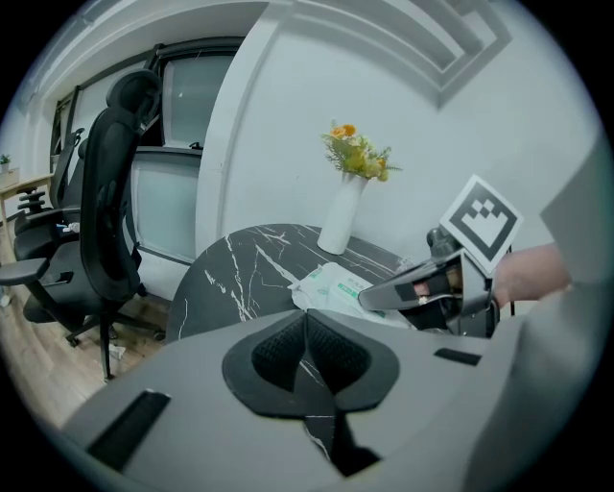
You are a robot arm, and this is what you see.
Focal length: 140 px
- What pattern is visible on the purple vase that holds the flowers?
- The vase is white, not purple.
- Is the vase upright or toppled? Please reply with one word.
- Upright
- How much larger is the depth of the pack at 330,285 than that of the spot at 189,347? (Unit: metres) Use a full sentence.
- The camera's distance to the pack at 330,285 is greater than its distance to the spot at 189,347 by 0.155m.
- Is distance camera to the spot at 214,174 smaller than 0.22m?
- no
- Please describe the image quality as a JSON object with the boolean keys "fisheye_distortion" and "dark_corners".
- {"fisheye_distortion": true, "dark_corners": true}
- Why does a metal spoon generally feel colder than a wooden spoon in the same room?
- Metal conducts heat away from the skin more quickly than wood does.
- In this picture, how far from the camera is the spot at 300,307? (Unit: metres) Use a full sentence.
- In this image, the depth of the spot at 300,307 is roughly 0.204m.
